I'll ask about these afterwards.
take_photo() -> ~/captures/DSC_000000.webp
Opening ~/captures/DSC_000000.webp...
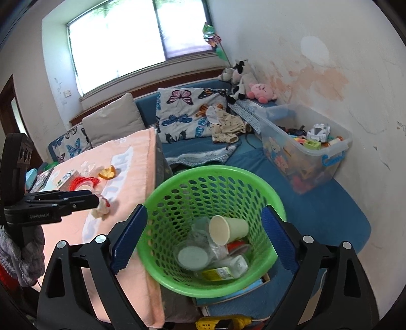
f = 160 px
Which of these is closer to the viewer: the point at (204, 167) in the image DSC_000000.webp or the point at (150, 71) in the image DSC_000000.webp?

the point at (204, 167) in the image DSC_000000.webp

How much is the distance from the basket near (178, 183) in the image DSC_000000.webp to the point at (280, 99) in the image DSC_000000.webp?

approx. 3.1 ft

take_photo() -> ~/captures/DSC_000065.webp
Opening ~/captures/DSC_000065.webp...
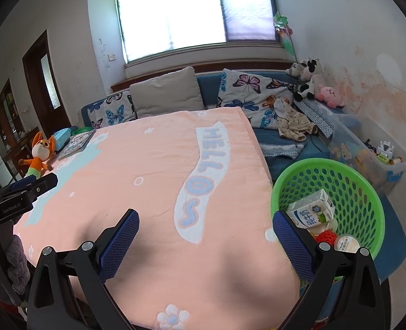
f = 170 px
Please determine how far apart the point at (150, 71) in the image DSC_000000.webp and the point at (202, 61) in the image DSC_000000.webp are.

approx. 2.2 ft

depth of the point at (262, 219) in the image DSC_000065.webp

approx. 0.8 ft

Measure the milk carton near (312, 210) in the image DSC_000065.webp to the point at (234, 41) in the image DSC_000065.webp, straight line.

approx. 6.8 ft

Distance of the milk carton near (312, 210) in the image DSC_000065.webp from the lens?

approx. 0.9 ft

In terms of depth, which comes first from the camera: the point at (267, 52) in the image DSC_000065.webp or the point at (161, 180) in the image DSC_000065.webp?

the point at (161, 180) in the image DSC_000065.webp

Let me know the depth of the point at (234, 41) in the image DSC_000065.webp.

approx. 5.2 ft

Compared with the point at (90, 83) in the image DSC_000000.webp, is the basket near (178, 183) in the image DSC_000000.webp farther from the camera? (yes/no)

no

